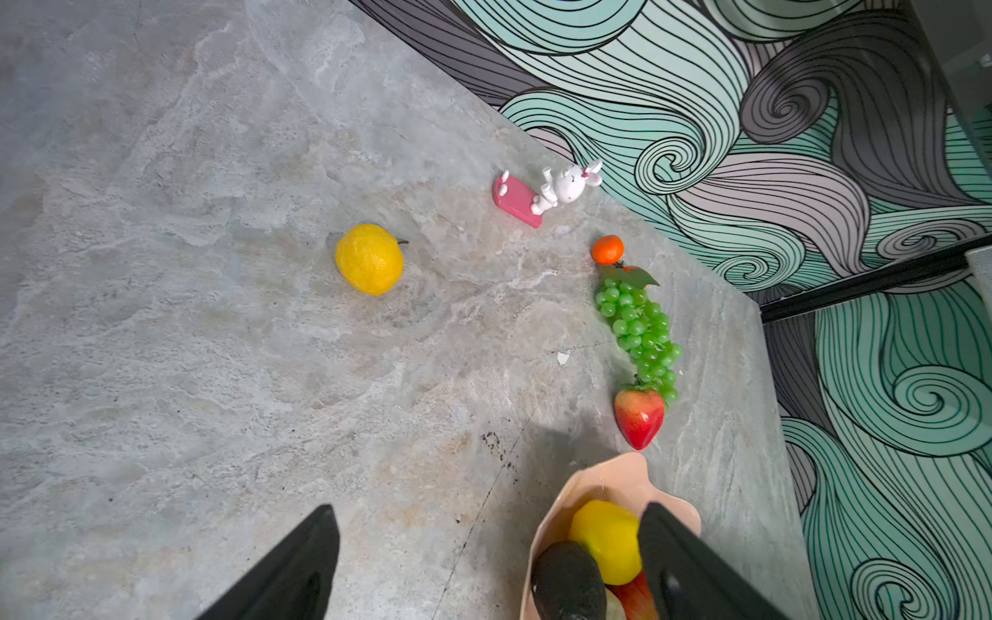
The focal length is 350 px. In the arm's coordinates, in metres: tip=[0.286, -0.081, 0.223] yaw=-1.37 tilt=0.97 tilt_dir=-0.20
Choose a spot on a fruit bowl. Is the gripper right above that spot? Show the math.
Fruit bowl: at (615, 481)
Where the gripper would land: (343, 491)
Gap right in the image ≈ 0.255 m
Gap up in the image ≈ 0.004 m
Image right, in the arm's axes = (cos(yaw), sin(yaw)) = (cos(-1.37), sin(-1.37)) = (0.199, -0.980)
Image up, in the arm's axes = (-sin(yaw), cos(yaw)) = (0.980, 0.199)
Move = gap right · image right + gap up · image up = 0.255 · (0.199, -0.980) + 0.004 · (0.980, 0.199) = (0.055, -0.249) m
Goal = tip + move = (0.286, -0.081) + (0.055, -0.249) = (0.341, -0.330) m
Length of the move = √(0.055² + (-0.249)²) = 0.255 m
Lined up (within 0.02 m)? 0.255 ≥ 0.02, so no
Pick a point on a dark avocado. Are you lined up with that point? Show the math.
Dark avocado: at (566, 582)
Where the gripper would land: (343, 491)
Gap right in the image ≈ 0.145 m
Gap up in the image ≈ -0.056 m
Image right, in the arm's axes = (cos(yaw), sin(yaw)) = (cos(-1.37), sin(-1.37)) = (0.199, -0.980)
Image up, in the arm's axes = (-sin(yaw), cos(yaw)) = (0.980, 0.199)
Move = gap right · image right + gap up · image up = 0.145 · (0.199, -0.980) + (-0.056) · (0.980, 0.199) = (-0.026, -0.153) m
Goal = tip + move = (0.286, -0.081) + (-0.026, -0.153) = (0.260, -0.234) m
Length of the move = √((-0.026)² + (-0.153)²) = 0.155 m
Lined up (within 0.02 m)? 0.155 ≥ 0.02, so no
